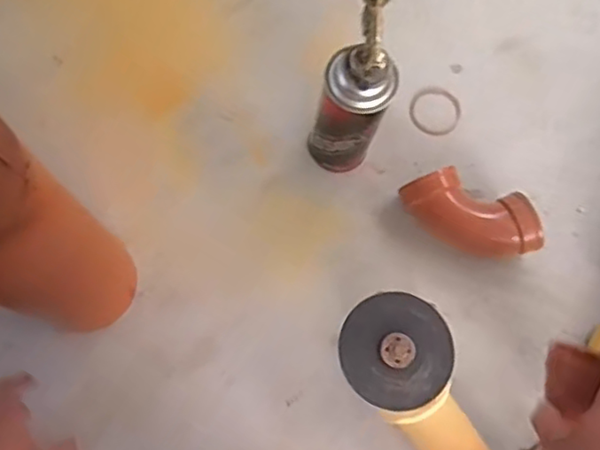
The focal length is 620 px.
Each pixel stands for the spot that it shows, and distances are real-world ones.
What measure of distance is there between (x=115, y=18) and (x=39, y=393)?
1.388 feet

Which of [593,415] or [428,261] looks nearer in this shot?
[593,415]

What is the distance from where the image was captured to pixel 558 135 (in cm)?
70.6

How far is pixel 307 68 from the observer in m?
0.70

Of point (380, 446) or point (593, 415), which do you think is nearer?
point (593, 415)

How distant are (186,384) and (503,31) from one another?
0.54m

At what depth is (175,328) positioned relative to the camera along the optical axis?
0.62 m

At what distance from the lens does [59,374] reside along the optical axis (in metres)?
0.60

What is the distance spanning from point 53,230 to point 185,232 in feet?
0.98

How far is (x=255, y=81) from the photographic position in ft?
2.29

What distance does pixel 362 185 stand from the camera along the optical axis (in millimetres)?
682

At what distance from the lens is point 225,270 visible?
64.3 cm

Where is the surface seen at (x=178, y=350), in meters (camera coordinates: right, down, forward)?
(-0.123, 0.126, 0.617)

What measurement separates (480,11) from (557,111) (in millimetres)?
149

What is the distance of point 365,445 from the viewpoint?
609mm

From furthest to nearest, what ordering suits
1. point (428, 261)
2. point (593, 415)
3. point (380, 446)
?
point (428, 261), point (380, 446), point (593, 415)

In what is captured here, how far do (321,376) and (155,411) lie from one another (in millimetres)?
166

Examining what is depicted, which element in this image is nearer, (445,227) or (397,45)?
(445,227)

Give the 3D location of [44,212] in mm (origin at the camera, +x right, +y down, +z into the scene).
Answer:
(-149, -7, 350)

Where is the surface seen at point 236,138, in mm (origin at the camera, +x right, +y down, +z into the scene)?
(-72, -97, 684)

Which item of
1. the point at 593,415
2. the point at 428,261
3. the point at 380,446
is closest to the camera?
the point at 593,415

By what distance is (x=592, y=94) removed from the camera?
0.72 m

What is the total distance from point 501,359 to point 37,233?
0.48m
